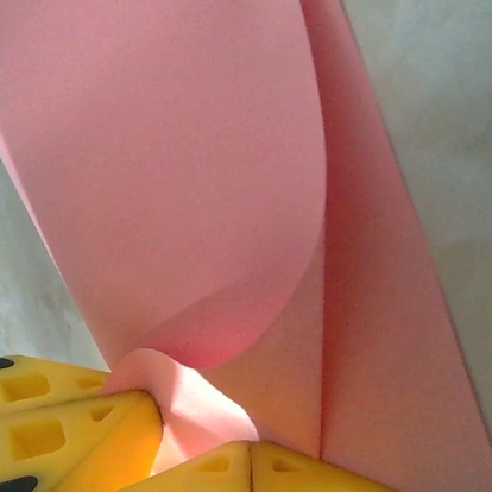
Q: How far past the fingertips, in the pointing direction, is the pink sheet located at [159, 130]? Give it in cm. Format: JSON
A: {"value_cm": 1.7}
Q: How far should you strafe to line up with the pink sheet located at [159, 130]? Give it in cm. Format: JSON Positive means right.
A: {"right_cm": -1.6}
